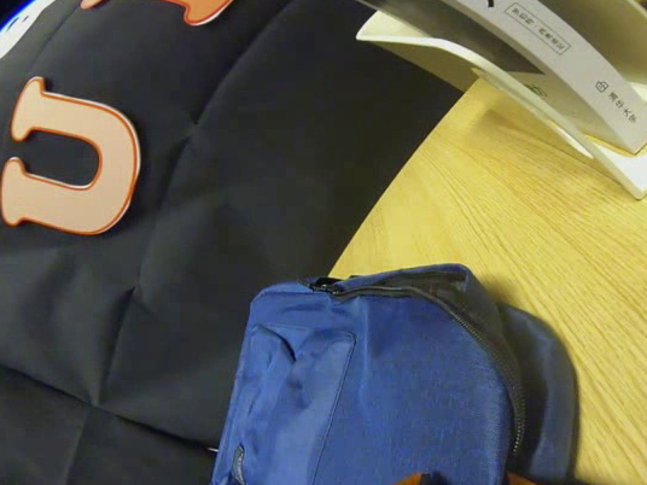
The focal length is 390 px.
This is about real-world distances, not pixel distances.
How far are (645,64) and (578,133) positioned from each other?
0.344 ft

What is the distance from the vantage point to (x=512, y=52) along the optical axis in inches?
6.51

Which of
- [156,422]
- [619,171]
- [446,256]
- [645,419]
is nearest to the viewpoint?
[645,419]

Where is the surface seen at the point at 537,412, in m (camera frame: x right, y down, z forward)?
(0.083, 0.076, 0.122)

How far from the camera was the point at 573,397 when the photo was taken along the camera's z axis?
125mm

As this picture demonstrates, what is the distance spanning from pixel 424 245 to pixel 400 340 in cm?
20.1

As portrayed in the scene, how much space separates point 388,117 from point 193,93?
0.30 meters

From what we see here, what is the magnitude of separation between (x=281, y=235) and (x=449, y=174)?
13.10 inches

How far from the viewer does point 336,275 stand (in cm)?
63.9

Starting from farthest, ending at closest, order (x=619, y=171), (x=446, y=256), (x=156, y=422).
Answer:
(x=156, y=422) → (x=446, y=256) → (x=619, y=171)

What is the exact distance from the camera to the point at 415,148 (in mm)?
591

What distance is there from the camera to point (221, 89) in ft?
1.71

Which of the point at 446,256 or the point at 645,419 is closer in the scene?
the point at 645,419

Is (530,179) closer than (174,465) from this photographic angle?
Yes

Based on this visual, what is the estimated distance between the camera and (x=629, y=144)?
16.1 centimetres

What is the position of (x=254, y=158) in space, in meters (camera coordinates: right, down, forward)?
(-0.113, -0.149, 0.587)

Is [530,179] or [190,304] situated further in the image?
[190,304]

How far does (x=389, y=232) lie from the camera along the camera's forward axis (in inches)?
19.64

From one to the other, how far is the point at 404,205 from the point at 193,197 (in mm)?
342

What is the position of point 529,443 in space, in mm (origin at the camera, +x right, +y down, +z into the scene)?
(76, 88, 114)

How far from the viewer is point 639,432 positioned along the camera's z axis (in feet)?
0.30

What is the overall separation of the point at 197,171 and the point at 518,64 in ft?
1.67

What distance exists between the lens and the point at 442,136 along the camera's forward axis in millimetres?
502
